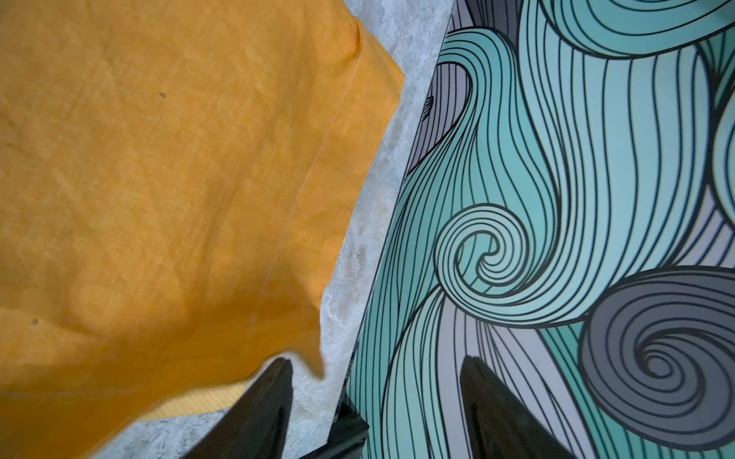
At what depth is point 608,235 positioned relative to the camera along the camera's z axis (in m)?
0.219

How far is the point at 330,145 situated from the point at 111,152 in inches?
4.84

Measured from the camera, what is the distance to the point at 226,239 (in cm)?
15.7

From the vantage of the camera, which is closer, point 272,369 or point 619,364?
point 272,369

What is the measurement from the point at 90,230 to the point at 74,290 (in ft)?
0.083

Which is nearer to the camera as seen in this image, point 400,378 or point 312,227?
point 312,227

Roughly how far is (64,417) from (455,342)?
0.934 feet

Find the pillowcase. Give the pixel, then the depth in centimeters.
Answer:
(159, 178), 12.7 centimeters

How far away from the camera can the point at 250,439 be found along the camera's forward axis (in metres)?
0.071

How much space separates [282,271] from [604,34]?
360 millimetres

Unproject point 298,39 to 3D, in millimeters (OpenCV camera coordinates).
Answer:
(-45, -110, 161)

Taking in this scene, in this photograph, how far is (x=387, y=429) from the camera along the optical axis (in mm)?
310

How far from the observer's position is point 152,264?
13.2 centimetres

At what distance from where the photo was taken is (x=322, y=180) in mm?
201

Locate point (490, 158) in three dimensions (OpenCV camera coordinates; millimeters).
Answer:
(135, -73, 291)

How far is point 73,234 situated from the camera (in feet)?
0.362

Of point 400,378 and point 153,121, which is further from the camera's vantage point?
point 400,378

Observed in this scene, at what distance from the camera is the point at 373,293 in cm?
34.8
